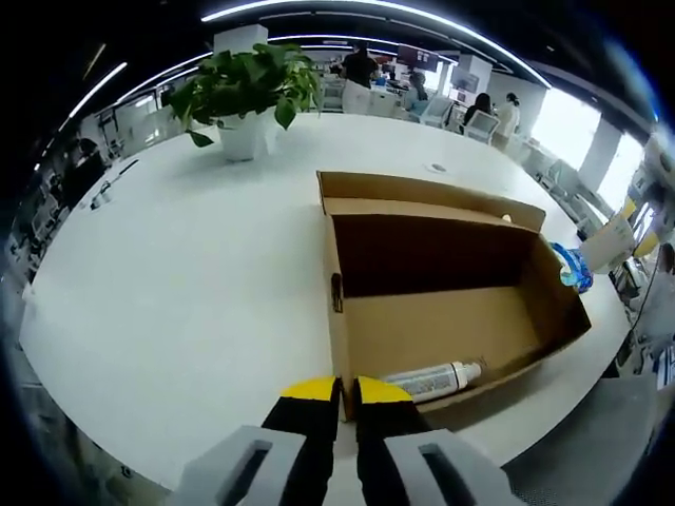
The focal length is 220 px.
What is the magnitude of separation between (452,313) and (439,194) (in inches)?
8.17

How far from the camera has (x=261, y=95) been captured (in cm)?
30.1

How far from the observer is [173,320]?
19.6cm

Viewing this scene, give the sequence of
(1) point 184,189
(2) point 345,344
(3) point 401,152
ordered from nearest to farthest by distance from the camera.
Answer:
(2) point 345,344, (1) point 184,189, (3) point 401,152

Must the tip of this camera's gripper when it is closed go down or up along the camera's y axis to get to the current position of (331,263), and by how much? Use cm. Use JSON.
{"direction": "up", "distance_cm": 5.8}

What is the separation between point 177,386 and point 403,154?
662 millimetres

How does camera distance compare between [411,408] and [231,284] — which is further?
[231,284]

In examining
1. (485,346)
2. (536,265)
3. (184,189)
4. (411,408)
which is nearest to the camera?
(411,408)

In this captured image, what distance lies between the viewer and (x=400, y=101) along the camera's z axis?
86.52 inches

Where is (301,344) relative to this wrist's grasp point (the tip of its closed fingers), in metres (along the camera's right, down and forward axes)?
(-0.042, 0.016, 0.079)

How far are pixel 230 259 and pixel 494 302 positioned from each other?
350mm

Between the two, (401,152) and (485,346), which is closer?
(485,346)

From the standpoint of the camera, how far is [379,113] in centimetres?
230.2

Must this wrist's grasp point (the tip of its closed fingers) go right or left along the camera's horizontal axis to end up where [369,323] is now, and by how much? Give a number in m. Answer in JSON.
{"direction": "right", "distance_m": 0.024}

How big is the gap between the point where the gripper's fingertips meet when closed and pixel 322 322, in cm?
9.8

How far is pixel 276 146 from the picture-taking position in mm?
505

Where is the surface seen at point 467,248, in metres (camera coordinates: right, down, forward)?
(0.137, -0.030, 0.227)

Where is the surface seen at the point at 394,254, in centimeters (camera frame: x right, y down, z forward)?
(4.8, -2.0, 22.2)

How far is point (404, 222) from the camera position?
7.69 inches

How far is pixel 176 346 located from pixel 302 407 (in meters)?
0.199

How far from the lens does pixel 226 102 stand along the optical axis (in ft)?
0.900

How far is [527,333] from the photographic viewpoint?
0.727 feet

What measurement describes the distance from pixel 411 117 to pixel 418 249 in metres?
2.765

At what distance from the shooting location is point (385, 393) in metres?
0.088

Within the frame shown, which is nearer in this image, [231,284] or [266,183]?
[231,284]

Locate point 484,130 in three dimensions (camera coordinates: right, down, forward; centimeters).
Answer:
(179.7, -189.9, 204.4)

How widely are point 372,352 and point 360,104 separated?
2831 mm
